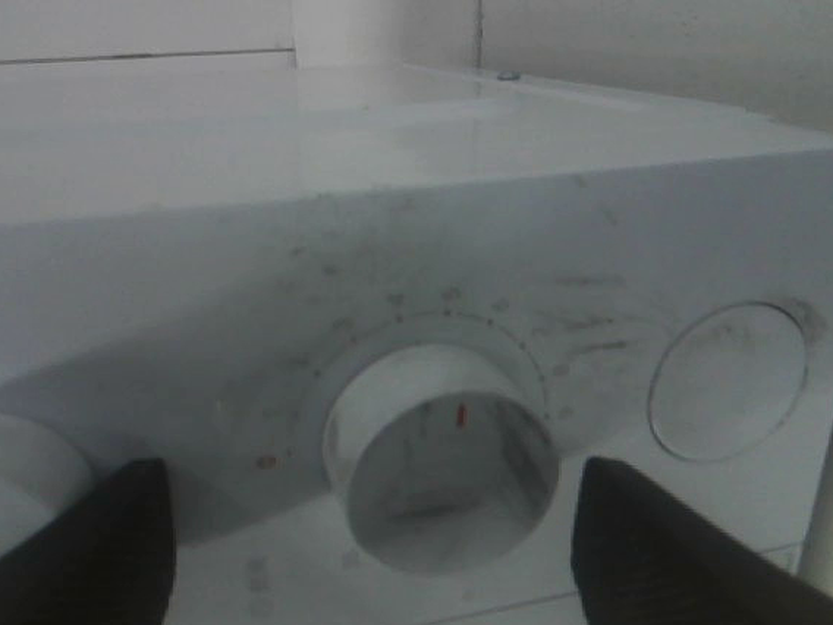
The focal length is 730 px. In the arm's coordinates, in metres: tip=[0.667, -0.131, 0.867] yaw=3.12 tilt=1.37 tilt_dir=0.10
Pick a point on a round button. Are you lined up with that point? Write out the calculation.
Round button: pixel (728, 382)
Spot straight below the gripper: (393, 511)
Error right in the image ≈ -0.015 m (as if seen from straight overhead; perspective puts the point's pixel right of the landing spot)
Error up in the image ≈ 0.008 m
Image right, in the arm's axes = (cos(yaw), sin(yaw)) = (cos(3.12), sin(3.12)) = (-1.000, 0.022)
Image up, in the arm's axes = (-sin(yaw), cos(yaw)) = (-0.022, -1.000)
Move = error right × image right + error up × image up = -0.015 × (-1.000, 0.022) + 0.008 × (-0.022, -1.000) = (0.015, -0.008) m
Target = tip + move = (0.667, -0.131) + (0.015, -0.008) = (0.682, -0.139) m
Length of the move = √(0.015² + (-0.008)²) = 0.017 m
Lined up (within 0.02 m)? 0.017 < 0.02, so yes
